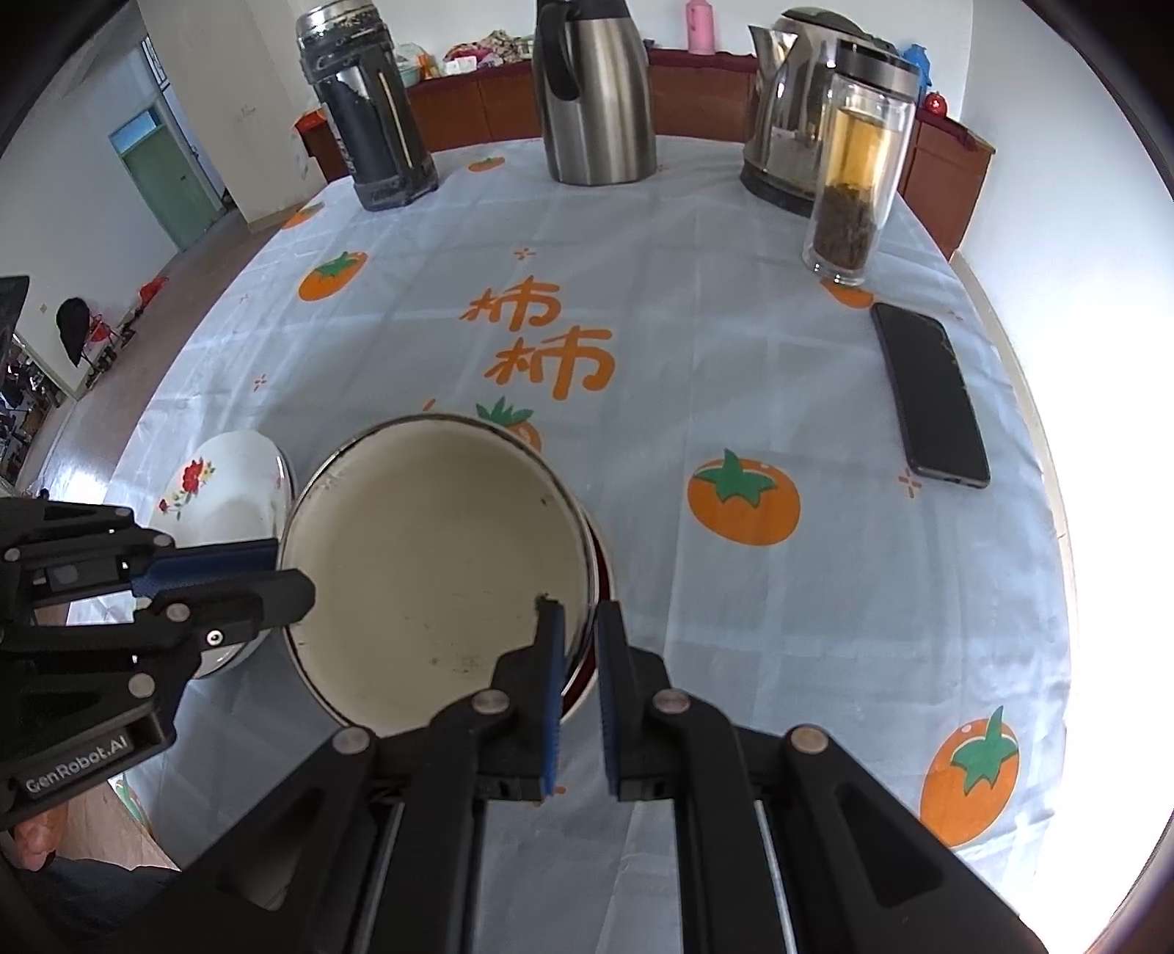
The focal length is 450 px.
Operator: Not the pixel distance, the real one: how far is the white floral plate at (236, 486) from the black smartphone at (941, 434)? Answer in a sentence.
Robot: The white floral plate at (236, 486) and the black smartphone at (941, 434) sit about 499 millimetres from each other.
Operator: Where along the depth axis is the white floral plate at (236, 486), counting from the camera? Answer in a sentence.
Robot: Relative to the camera, the white floral plate at (236, 486) sits at a depth of 261 millimetres.
